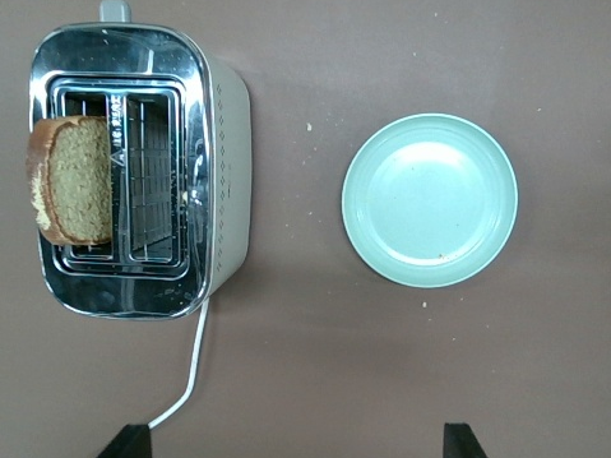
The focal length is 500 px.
Less than 10 inches from the camera: is that where the spot at (376, 351) is? no
Estimate the camera's range to the spot at (259, 282). Round it. Looks like 24 inches.
Looking at this photo, is the spot at (152, 394) farther from the camera than the spot at (394, 3)? yes
How far off is the spot at (606, 452) from whoever took this picture? Round it. Estimated at 24 inches.
